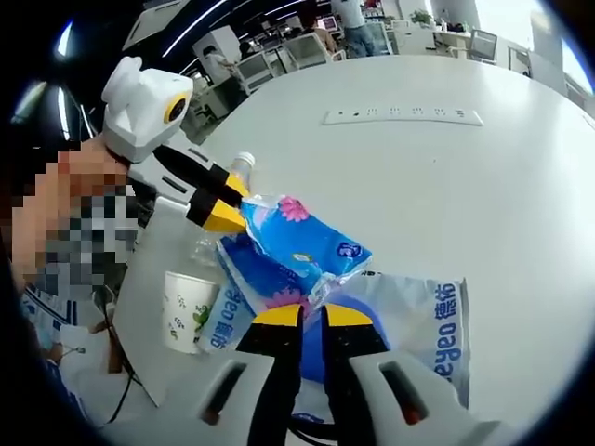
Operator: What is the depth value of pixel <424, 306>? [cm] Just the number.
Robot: 10.8
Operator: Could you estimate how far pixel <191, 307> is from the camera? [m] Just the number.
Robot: 0.150
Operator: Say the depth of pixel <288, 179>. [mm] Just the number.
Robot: 271
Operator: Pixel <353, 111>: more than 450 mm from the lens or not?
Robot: no
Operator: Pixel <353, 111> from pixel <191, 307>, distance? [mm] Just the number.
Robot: 391
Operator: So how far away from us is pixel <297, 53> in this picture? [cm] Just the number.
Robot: 154.2
